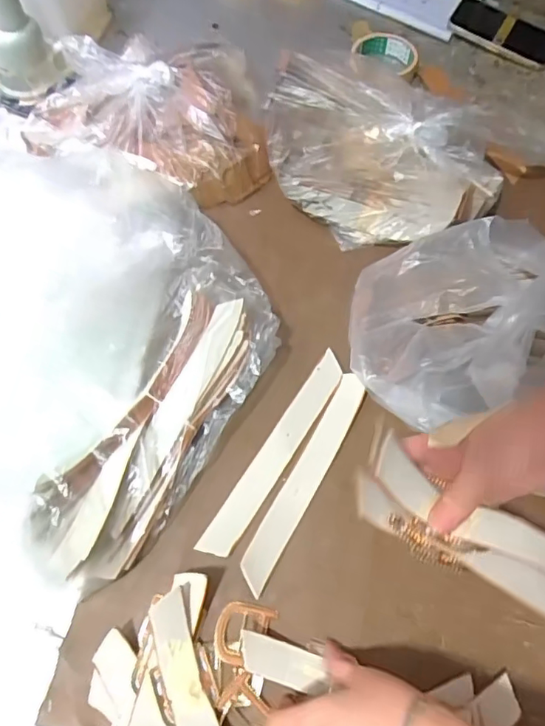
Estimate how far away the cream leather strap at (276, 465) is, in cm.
51.8
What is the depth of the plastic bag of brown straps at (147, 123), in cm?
65.8
